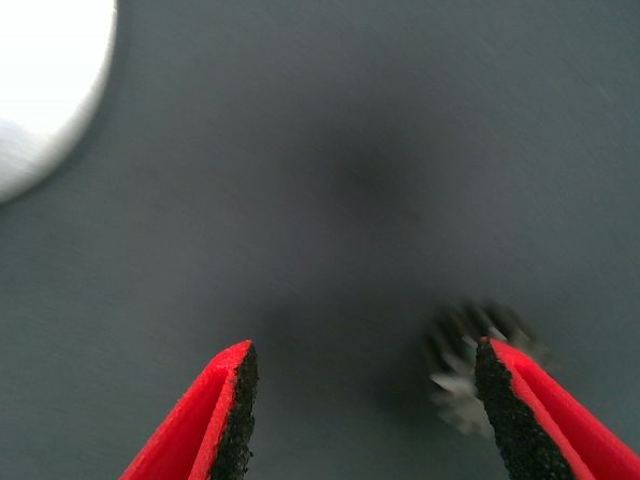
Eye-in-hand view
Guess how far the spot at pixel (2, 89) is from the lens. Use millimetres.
roughly 117 millimetres
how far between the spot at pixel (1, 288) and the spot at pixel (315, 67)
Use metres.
roughly 0.126 metres
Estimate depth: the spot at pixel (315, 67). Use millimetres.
roughly 122 millimetres
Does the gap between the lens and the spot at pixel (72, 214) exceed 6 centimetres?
yes
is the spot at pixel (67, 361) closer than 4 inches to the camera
no
